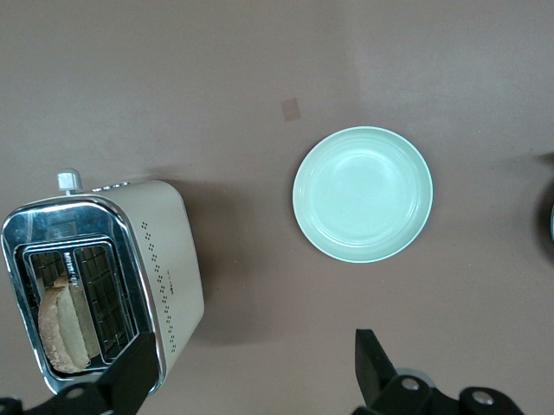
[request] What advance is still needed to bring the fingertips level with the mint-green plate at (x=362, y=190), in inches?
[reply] 13 in
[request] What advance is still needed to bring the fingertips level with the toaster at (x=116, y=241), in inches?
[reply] 7 in
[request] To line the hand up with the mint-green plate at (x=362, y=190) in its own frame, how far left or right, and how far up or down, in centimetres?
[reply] 13 cm right and 6 cm up
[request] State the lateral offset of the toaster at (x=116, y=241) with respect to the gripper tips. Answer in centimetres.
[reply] 16 cm left
